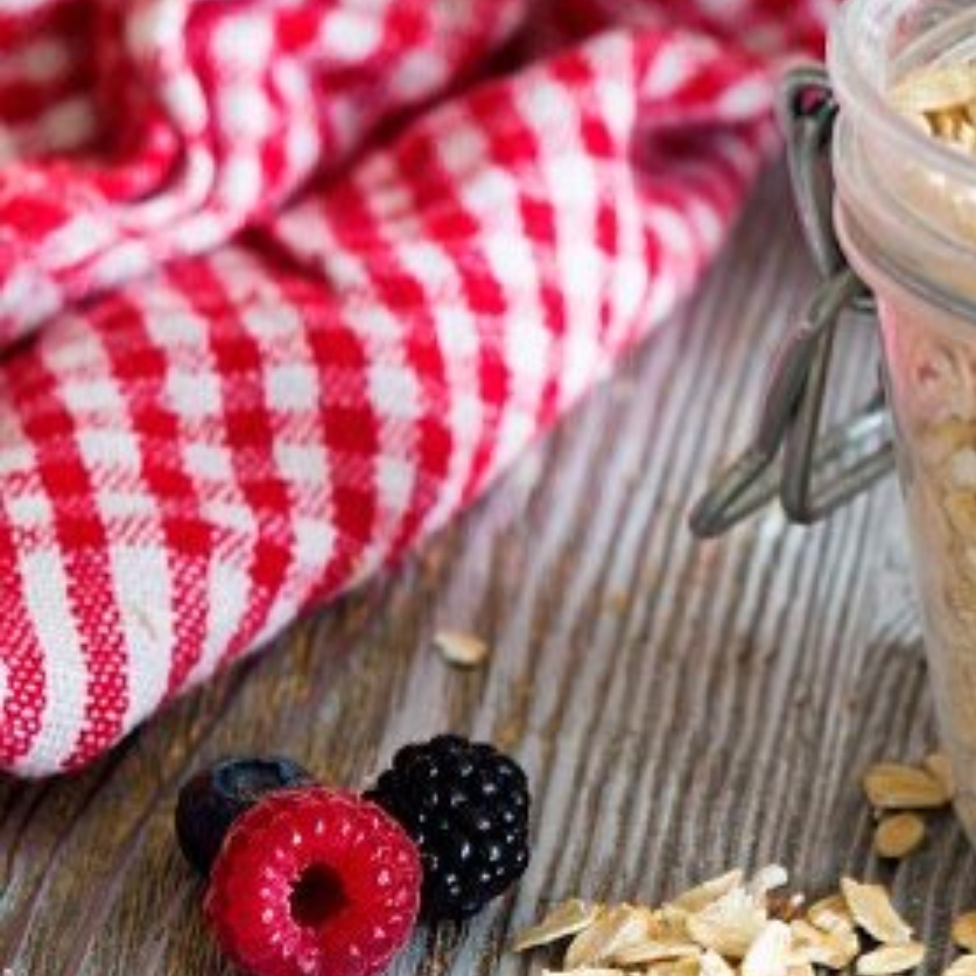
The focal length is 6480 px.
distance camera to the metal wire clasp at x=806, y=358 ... 0.678 m
